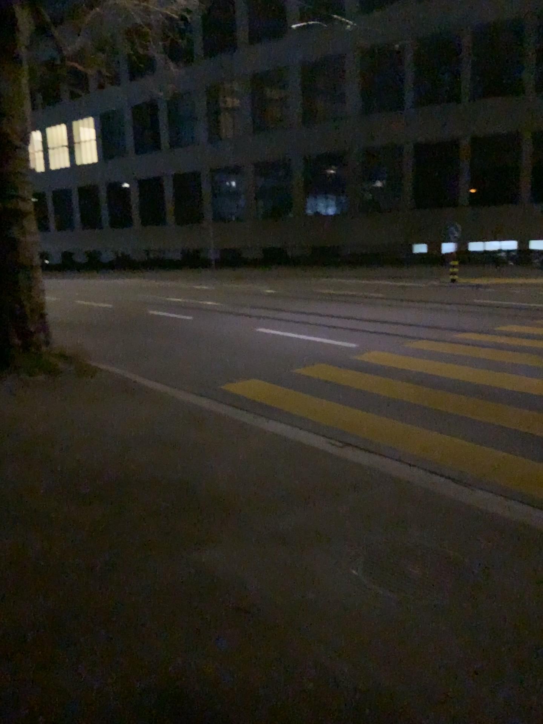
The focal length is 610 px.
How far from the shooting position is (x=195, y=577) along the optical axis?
295cm

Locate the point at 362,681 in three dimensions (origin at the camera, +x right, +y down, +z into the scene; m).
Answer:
(0.33, 1.19, 2.20)

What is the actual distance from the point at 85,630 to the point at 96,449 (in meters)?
2.49

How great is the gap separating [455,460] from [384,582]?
75.5 inches

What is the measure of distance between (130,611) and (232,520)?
3.33 ft

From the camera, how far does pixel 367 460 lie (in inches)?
185

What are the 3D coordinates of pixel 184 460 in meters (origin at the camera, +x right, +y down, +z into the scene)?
(-0.67, 0.83, 4.72)

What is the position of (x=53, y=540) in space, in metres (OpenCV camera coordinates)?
(-1.20, 1.03, 3.37)

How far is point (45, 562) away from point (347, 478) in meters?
2.11

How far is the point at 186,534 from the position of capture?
343cm

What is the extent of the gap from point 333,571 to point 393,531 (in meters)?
0.60

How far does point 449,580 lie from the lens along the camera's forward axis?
2.91 meters

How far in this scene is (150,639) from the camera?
249cm

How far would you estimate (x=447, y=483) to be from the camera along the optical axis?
4195mm

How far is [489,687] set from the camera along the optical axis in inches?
85.0

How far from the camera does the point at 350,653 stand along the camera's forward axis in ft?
7.74

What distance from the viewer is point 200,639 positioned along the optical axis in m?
2.47
